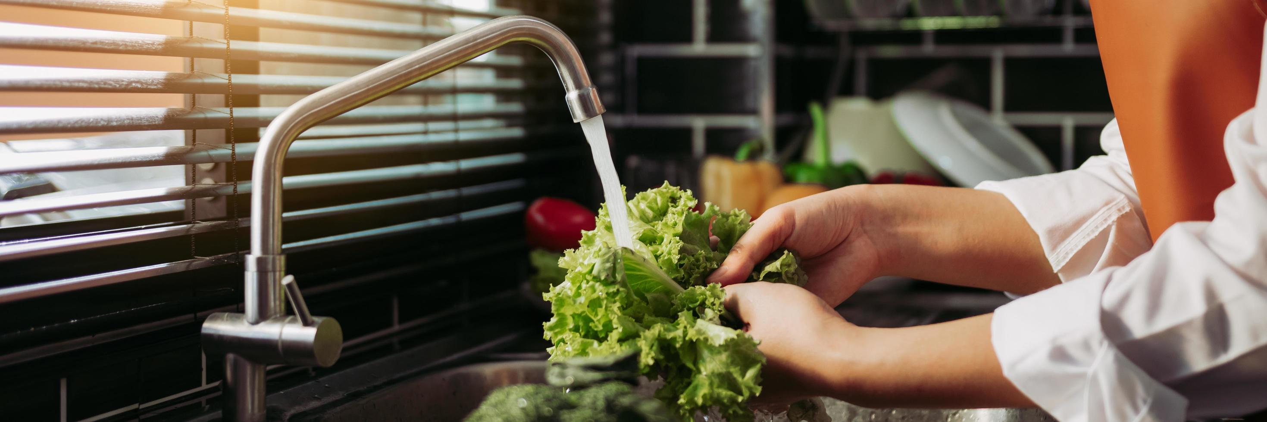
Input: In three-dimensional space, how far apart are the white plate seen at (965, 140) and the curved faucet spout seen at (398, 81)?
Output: My estimate is 958 millimeters.
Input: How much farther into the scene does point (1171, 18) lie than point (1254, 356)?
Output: The gap is 118 millimeters.
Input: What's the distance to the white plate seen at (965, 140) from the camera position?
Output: I'd say 1525 millimeters.
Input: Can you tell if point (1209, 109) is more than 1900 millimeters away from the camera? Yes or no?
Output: no
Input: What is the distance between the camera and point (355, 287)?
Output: Approximately 1016 millimeters.
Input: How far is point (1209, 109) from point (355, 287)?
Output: I get 656 millimeters.
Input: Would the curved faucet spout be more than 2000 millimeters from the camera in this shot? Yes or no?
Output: no
